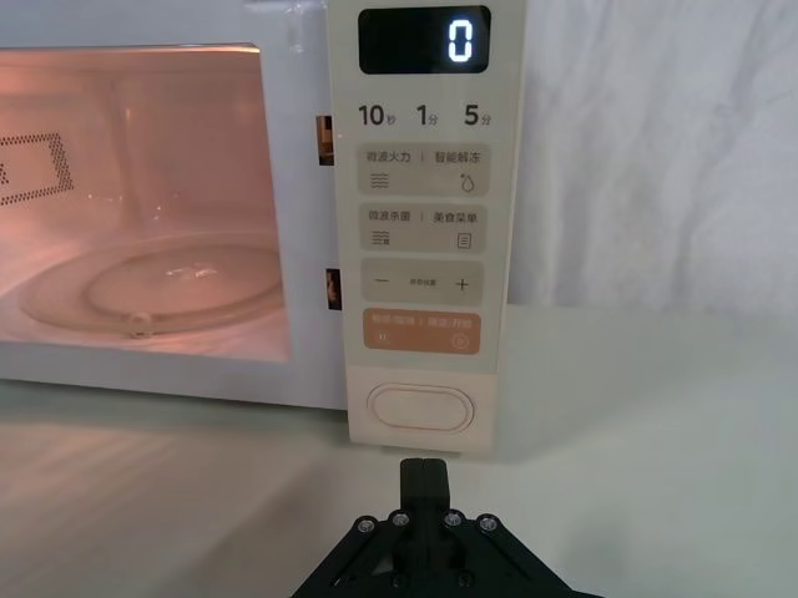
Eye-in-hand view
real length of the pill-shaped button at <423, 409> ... 56 millimeters
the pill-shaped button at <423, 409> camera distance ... 265 millimeters
